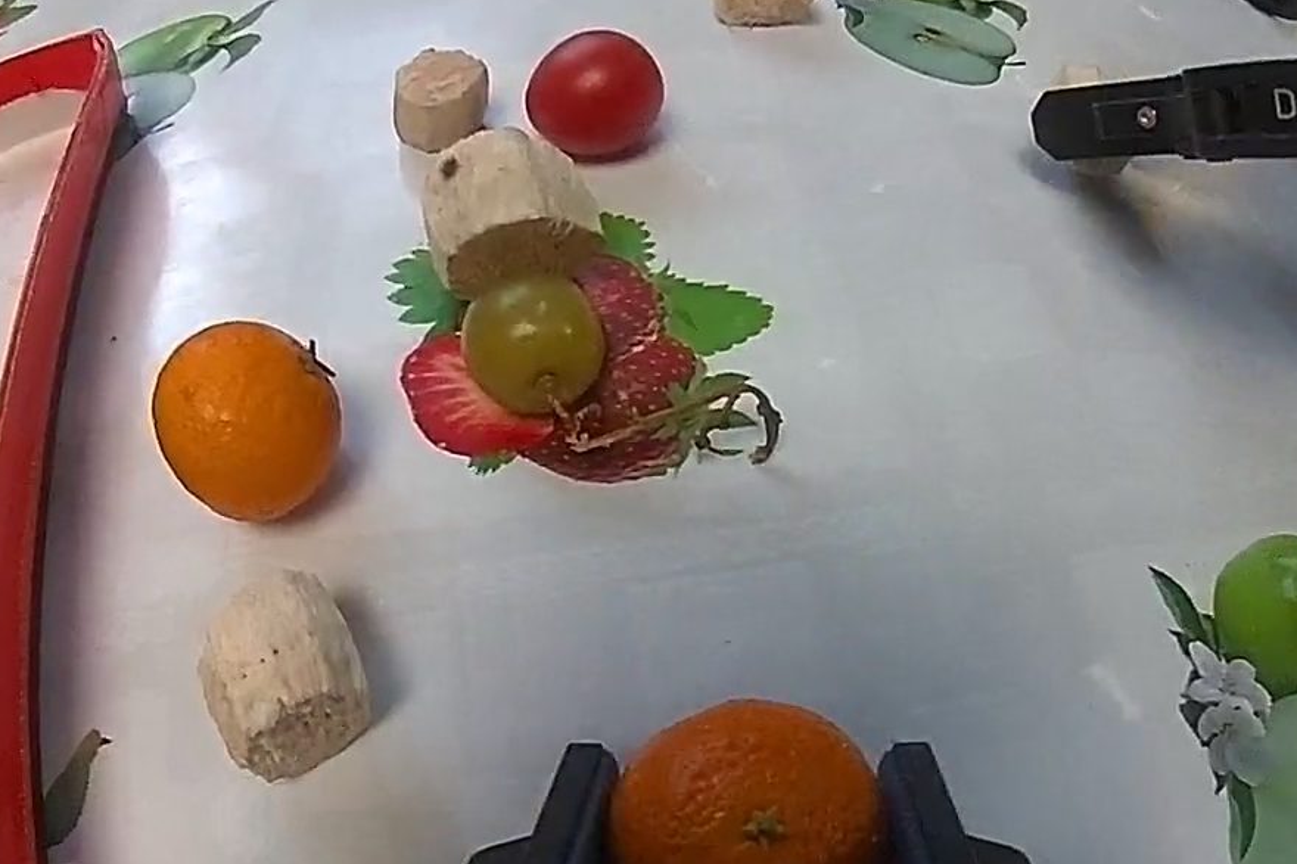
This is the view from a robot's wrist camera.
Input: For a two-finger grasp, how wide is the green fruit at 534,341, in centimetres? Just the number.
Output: 2.5
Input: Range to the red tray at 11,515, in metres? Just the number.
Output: 0.121
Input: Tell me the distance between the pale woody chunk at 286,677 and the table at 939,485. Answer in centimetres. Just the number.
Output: 11.9
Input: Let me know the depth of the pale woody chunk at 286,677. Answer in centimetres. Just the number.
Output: 11.4
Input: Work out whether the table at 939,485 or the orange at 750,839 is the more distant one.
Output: table
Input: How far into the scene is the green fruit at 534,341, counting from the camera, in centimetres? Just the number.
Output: 15.2
